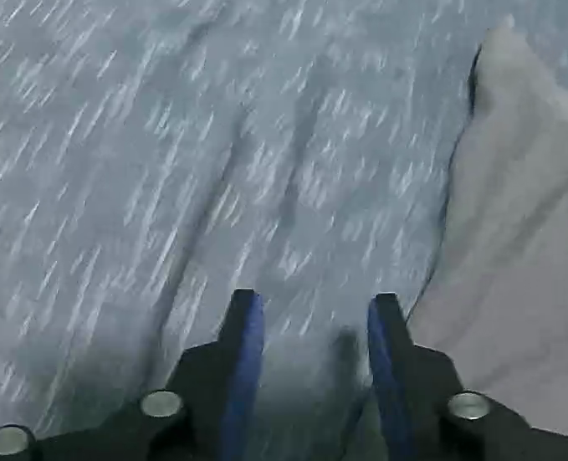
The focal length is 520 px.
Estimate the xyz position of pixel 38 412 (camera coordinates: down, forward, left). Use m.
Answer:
(0.049, 0.122, 0.065)

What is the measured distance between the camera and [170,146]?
160mm

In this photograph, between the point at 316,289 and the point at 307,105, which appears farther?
the point at 307,105

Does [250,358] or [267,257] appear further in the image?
[267,257]

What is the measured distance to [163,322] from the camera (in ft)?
0.468

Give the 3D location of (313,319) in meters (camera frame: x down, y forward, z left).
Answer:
(0.027, 0.157, -0.009)

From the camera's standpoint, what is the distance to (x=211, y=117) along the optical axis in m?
0.170

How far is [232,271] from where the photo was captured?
154 millimetres

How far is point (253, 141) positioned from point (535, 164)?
0.131 m

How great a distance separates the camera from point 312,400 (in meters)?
0.149

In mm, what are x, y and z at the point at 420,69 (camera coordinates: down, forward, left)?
(-69, 215, -59)

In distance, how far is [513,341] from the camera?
0.175 m

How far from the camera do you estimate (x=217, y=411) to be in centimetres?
8.4

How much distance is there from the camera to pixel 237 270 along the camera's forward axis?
155mm

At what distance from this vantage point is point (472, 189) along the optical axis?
196 millimetres

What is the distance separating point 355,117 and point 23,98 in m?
0.119

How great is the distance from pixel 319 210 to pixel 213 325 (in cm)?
5.2

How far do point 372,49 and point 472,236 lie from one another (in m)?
0.089

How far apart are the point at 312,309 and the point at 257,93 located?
78 mm

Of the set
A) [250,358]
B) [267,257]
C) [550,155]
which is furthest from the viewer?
[550,155]

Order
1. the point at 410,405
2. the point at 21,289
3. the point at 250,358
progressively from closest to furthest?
the point at 410,405
the point at 250,358
the point at 21,289

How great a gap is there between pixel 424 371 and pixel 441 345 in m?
0.077
